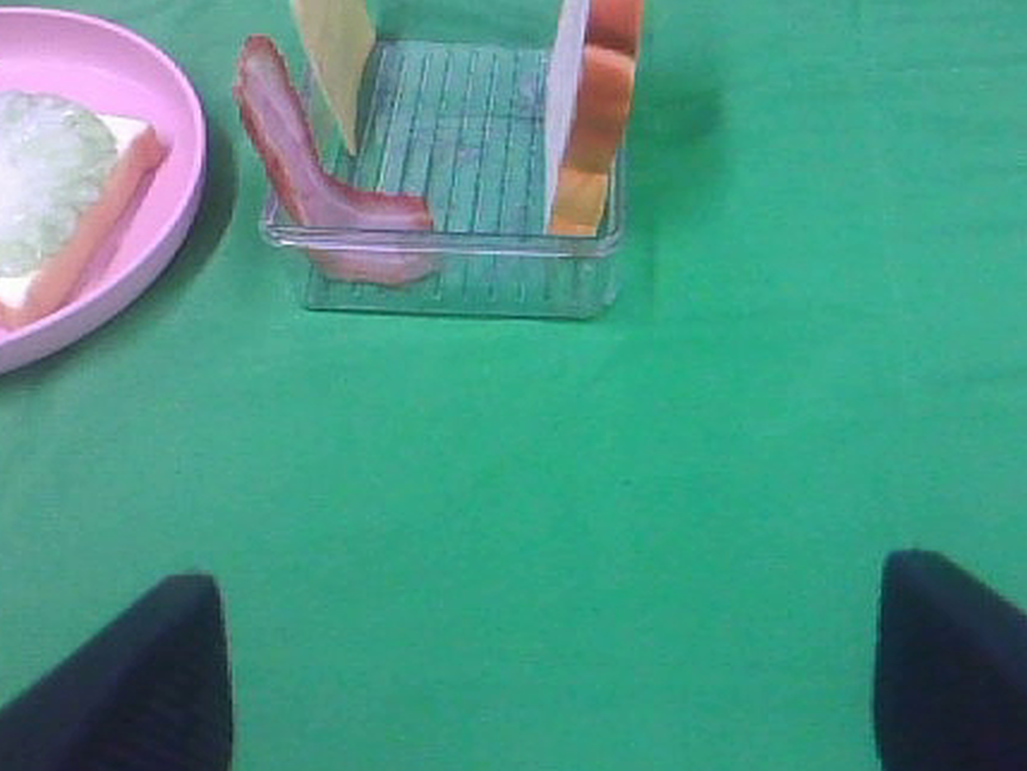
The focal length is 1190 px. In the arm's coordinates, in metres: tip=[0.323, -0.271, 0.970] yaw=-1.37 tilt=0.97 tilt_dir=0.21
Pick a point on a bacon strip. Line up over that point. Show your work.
Bacon strip: at (317, 199)
Where the gripper would land: below the image
Gap right in the image ≈ -0.079 m
Gap up in the image ≈ 0.260 m
Image right, in the arm's axes = (cos(yaw), sin(yaw)) = (cos(-1.37), sin(-1.37)) = (0.199, -0.980)
Image up, in the arm's axes = (-sin(yaw), cos(yaw)) = (0.980, 0.199)
Move = gap right × image right + gap up × image up = -0.079 × (0.199, -0.980) + 0.260 × (0.980, 0.199) = (0.239, 0.129) m
New position = tip + move = (0.323, -0.271) + (0.239, 0.129) = (0.562, -0.142) m
Distance to move = √(0.239² + 0.129²) = 0.272 m
Lined up already (within 0.02 m)? 0.272 ≥ 0.02, so no
